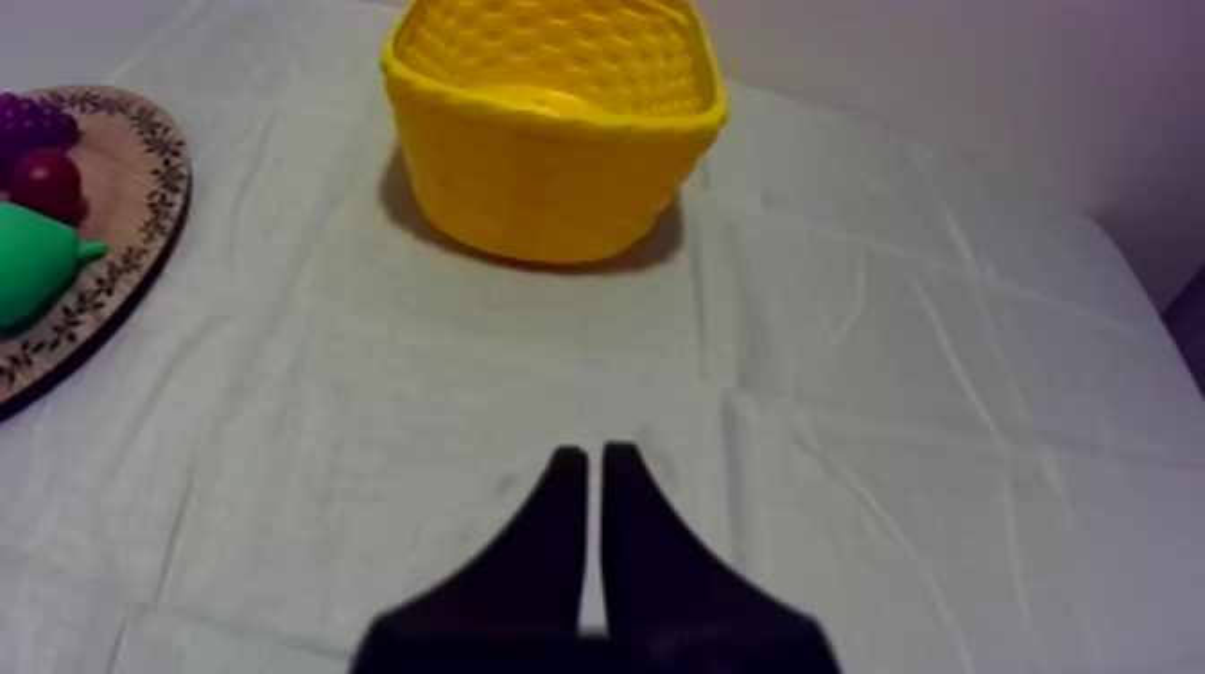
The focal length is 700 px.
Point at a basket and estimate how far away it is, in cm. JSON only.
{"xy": [553, 133], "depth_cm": 29.7}
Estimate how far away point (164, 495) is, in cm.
23.5
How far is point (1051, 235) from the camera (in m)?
0.61
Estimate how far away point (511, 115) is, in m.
0.29
